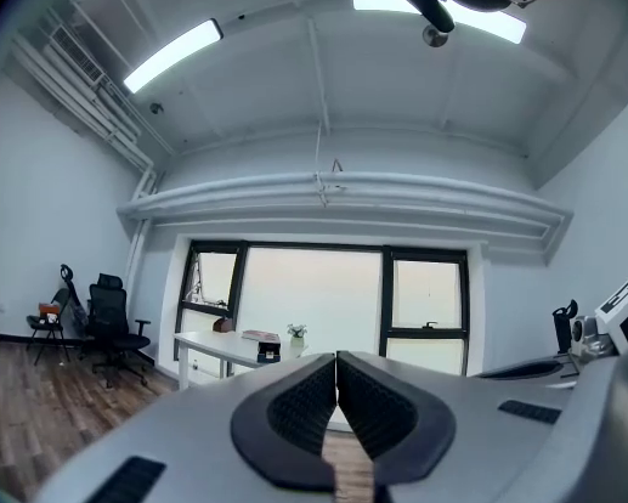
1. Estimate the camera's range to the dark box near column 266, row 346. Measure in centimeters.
approx. 112.1 cm
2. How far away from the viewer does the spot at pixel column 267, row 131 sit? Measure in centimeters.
approx. 219.8 cm
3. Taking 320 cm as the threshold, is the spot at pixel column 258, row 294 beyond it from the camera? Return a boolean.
false
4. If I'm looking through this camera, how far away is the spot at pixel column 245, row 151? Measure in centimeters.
approx. 217.4 cm
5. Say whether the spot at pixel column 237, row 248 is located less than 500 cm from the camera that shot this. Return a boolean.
true
